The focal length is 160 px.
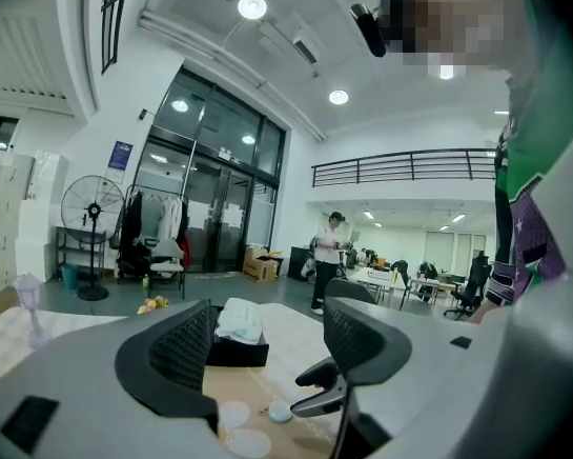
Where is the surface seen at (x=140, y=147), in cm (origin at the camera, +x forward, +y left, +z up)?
(185.5, 243.7, 138.0)

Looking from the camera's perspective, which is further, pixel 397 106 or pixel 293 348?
pixel 397 106

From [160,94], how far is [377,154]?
5804 mm

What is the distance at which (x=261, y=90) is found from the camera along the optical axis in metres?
3.44

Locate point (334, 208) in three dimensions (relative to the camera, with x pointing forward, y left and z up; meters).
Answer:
(6.271, -1.938, 0.810)

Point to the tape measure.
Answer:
(279,413)

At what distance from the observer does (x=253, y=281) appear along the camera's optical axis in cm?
355.5

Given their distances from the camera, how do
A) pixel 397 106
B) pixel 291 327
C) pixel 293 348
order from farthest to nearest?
pixel 397 106 > pixel 291 327 > pixel 293 348

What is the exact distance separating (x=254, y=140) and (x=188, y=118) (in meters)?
1.96

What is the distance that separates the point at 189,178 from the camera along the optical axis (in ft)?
9.48

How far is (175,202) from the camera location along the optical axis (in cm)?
225.3

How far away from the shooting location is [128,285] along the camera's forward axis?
1683 millimetres

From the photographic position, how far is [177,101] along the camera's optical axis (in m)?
2.39

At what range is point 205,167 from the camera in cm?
312.6

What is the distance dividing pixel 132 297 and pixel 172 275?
0.88 m

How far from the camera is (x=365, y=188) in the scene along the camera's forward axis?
4.59 m

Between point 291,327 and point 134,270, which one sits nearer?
point 291,327

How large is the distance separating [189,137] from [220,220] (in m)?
2.03
